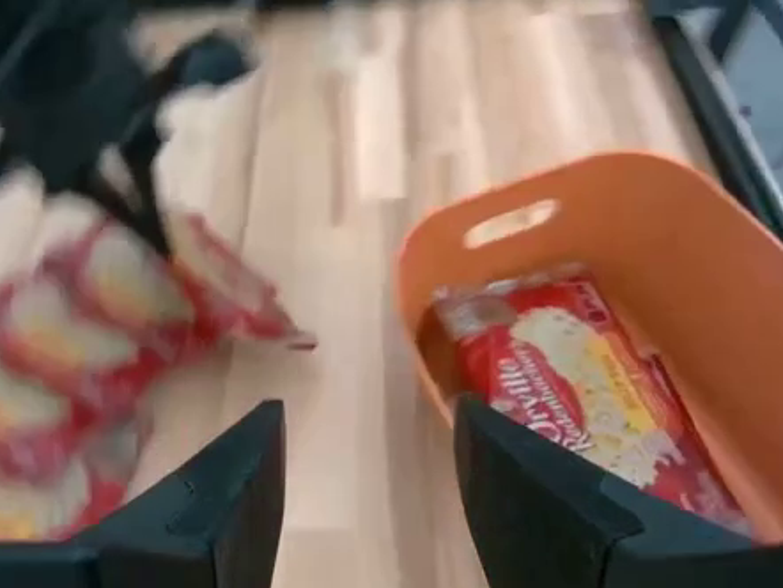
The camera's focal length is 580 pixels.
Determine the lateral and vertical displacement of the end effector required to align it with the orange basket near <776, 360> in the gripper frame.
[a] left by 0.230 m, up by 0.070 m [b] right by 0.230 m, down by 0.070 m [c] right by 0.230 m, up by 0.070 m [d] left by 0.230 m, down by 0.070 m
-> b
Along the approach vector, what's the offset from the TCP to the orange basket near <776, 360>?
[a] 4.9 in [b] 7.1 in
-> b
